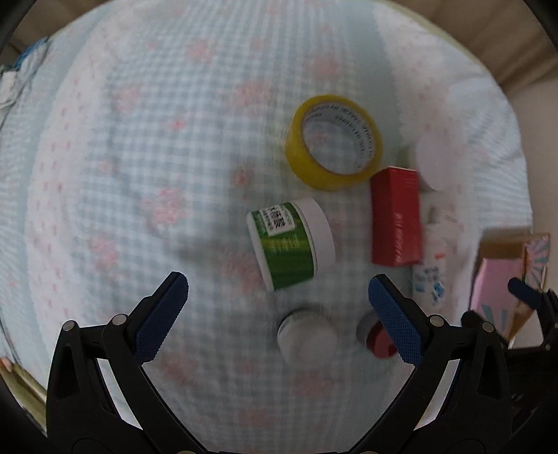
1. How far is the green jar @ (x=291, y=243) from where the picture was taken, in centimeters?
15 cm.
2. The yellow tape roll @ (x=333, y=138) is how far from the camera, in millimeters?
224 mm.
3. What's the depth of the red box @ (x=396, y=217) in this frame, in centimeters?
19 cm.
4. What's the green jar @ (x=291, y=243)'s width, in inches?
2 in.
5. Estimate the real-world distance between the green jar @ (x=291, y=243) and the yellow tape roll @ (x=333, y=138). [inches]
5 in.
